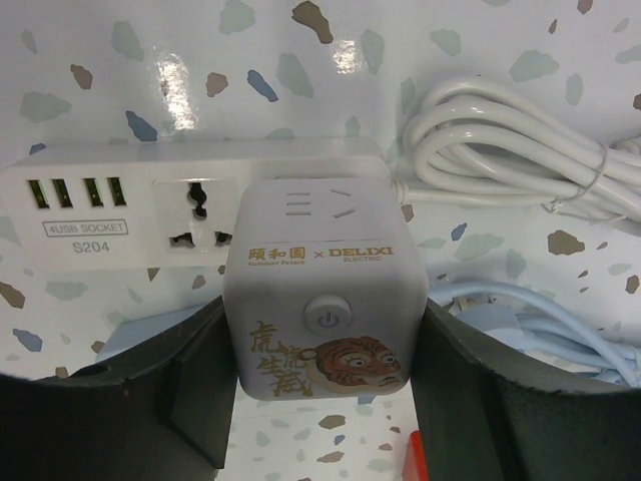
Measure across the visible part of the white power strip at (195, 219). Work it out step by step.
Real span ~ 5.6 cm
Edge pixels: (192, 142), (198, 267)
Span in the image = sqrt((198 - 192)**2 + (267 - 142)**2) = 125 px
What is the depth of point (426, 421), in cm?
10.6
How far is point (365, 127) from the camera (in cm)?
18.3
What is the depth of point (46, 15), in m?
0.155
